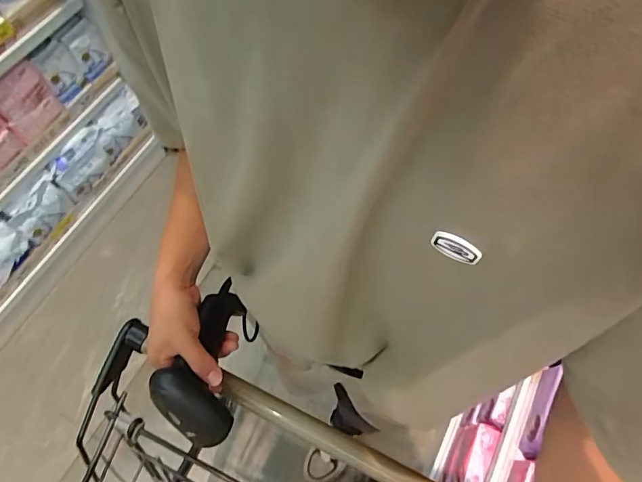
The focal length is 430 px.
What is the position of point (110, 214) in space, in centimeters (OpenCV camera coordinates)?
(-67.1, -8.5, 138.3)

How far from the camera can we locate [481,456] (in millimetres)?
918

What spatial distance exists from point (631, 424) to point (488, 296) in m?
0.101

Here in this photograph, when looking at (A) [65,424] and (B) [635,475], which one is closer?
(B) [635,475]

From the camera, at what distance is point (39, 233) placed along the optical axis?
3.996 feet

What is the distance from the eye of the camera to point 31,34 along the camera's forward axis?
0.997 m

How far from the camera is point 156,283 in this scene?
0.446 meters

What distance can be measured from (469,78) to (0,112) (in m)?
1.197

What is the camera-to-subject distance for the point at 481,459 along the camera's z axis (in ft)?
3.001

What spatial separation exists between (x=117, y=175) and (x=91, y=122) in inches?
8.24

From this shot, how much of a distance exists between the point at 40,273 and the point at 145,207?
1.193ft

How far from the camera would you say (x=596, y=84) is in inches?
5.24

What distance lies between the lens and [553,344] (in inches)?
8.02

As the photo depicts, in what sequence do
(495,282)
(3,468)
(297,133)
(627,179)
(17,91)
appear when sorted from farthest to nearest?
(3,468) > (17,91) > (297,133) > (495,282) > (627,179)

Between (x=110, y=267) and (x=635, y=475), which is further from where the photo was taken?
(x=110, y=267)

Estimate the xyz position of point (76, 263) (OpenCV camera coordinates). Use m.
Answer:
(-0.745, 0.069, 1.326)

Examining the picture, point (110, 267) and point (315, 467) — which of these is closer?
point (315, 467)

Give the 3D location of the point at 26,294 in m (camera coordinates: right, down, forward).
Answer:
(-0.844, 0.152, 1.244)

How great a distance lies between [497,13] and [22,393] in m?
1.510

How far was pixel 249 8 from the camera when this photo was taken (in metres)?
0.213

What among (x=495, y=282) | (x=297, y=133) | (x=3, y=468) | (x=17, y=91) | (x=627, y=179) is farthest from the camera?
(x=3, y=468)

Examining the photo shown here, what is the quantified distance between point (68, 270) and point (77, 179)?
0.945 ft

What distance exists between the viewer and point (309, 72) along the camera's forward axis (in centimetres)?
20.9
